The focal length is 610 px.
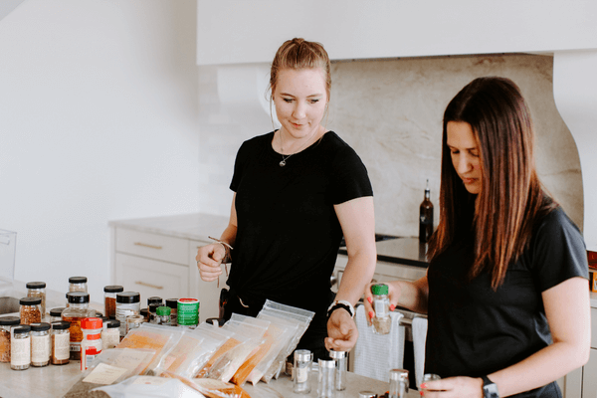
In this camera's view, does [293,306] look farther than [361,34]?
No

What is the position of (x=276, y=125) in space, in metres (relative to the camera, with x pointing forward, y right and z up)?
(3.63, -0.13, 0.43)

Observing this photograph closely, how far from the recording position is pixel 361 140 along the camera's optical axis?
11.1 ft

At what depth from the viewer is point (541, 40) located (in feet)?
7.38

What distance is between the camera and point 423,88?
3.12m

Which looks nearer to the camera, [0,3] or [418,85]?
[0,3]

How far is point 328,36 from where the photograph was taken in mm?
2830

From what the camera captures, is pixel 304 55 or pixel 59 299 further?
pixel 59 299

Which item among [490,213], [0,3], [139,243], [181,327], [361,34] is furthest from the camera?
[139,243]

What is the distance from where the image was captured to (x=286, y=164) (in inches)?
66.7

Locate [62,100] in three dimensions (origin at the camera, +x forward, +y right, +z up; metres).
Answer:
(3.39, -1.31, 0.54)

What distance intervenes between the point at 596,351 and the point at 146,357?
165cm

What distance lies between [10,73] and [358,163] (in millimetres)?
2303

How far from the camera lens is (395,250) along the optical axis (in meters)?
2.82

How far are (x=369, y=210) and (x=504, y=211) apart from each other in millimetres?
509

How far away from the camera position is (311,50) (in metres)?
1.60

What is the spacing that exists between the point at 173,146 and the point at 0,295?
1951mm

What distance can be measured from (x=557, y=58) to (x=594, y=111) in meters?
0.24

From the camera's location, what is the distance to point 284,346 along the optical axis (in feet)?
4.60

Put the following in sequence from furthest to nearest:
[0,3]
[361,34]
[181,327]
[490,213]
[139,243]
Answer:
[139,243] → [361,34] → [0,3] → [181,327] → [490,213]

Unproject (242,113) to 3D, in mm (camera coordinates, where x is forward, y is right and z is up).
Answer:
(3607, -330, 500)

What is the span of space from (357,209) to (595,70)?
46.7 inches

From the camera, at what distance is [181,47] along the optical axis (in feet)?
13.1
